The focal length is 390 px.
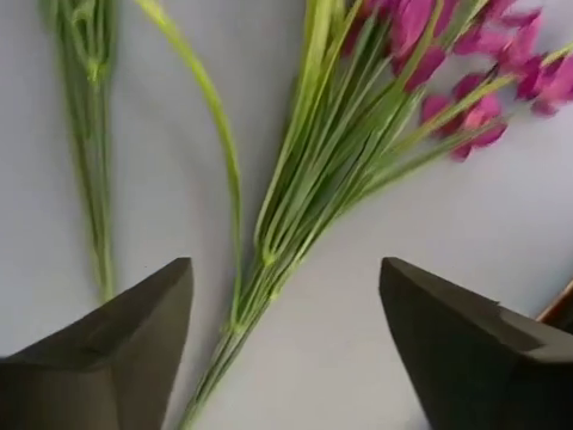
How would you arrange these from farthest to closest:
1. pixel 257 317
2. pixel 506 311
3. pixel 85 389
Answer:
1. pixel 257 317
2. pixel 506 311
3. pixel 85 389

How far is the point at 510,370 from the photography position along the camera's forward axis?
0.064 m

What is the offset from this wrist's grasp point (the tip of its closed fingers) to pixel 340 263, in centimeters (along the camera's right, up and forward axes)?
(2.1, -0.4, 6.4)

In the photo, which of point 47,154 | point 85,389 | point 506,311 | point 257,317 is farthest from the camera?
point 257,317

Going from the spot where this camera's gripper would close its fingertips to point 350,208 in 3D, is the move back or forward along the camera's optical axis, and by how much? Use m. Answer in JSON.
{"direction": "forward", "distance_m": 0.057}

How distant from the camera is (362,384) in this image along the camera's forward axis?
0.191m

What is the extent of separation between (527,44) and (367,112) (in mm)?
73

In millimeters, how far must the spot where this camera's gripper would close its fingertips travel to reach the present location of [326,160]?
61

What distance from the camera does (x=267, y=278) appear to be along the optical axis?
6.59 inches

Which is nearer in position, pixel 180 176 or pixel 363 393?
pixel 180 176

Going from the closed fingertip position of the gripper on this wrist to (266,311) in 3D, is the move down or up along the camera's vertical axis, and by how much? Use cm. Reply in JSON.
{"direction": "down", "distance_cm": 2.5}

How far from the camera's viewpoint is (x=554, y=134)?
0.180 m

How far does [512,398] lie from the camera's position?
0.063 m

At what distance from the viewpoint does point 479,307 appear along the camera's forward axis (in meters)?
0.077

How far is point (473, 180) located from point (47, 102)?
17.8cm

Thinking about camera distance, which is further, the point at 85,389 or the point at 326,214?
the point at 326,214

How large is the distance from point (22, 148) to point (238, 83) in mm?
85

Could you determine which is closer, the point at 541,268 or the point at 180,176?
the point at 180,176

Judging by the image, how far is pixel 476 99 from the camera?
0.163 meters

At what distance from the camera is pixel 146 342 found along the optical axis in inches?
2.75

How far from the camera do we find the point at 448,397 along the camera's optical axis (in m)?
0.080

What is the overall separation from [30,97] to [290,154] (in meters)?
0.099

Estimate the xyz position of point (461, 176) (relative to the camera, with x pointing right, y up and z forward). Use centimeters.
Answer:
(7.7, 1.7, 17.6)

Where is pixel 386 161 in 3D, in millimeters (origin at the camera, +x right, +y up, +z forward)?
(41, 22, 164)

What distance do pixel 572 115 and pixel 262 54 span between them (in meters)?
0.141

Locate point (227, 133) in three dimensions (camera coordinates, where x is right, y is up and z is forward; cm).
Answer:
(-2.3, 3.2, 15.1)
